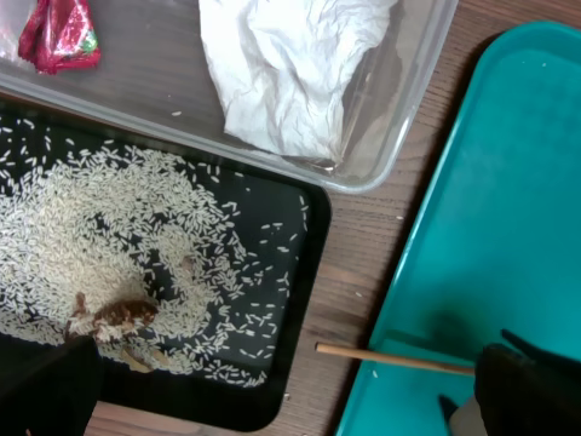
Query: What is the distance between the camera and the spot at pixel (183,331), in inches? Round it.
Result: It's roughly 12 in from the lens.
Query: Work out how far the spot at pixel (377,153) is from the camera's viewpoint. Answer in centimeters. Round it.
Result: Around 29 cm.
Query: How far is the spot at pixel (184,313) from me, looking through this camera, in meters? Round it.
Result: Somewhere near 0.31 m.
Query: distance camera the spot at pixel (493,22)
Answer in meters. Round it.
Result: It's 0.29 m away.
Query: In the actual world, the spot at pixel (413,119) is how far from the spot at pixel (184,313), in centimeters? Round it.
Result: ~23 cm
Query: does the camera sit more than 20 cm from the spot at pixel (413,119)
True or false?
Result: true
